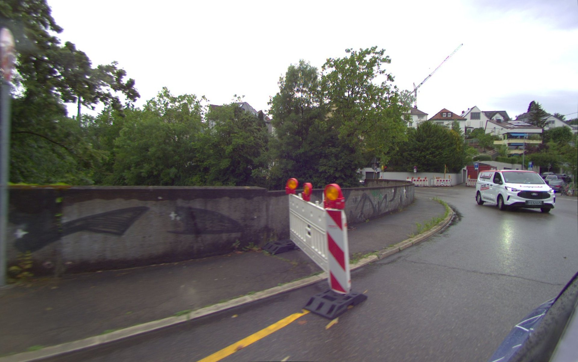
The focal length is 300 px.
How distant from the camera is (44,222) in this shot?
4127 millimetres

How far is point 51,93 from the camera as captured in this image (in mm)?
7447

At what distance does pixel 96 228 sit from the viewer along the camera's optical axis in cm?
435

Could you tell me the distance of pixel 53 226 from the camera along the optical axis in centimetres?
418

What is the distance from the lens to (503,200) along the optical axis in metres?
14.5

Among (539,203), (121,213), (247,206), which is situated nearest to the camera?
(121,213)

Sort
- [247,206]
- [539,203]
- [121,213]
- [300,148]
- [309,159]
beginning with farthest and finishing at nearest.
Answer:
[309,159] → [300,148] → [539,203] → [247,206] → [121,213]

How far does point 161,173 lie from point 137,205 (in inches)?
1578

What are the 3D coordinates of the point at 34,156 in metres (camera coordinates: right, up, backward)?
(-8.75, 0.70, -10.41)

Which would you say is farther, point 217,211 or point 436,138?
point 436,138

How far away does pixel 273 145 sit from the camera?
31.1 meters

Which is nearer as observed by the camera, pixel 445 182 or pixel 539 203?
pixel 539 203

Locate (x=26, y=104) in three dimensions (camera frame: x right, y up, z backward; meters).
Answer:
(-7.31, 1.98, -8.45)

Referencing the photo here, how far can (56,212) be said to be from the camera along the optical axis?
422cm

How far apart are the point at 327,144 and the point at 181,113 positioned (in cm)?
2586

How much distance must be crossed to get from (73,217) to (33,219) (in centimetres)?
47

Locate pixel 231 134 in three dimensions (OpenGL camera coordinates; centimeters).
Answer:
(-632, 484, -3538)

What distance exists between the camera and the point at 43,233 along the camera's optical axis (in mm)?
4136

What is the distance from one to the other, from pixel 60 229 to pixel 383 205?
352 inches

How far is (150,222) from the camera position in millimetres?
4714

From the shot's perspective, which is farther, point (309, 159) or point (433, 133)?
point (433, 133)

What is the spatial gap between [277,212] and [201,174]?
38.0 m

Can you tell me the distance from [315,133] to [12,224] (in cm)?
2837
